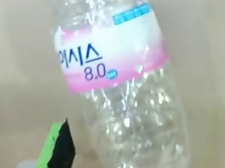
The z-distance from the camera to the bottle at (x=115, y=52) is 12.9 centimetres.
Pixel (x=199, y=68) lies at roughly 18.6 centimetres from the camera.
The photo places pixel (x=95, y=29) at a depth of 12.8 centimetres.
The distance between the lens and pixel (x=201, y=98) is 19.1 centimetres.
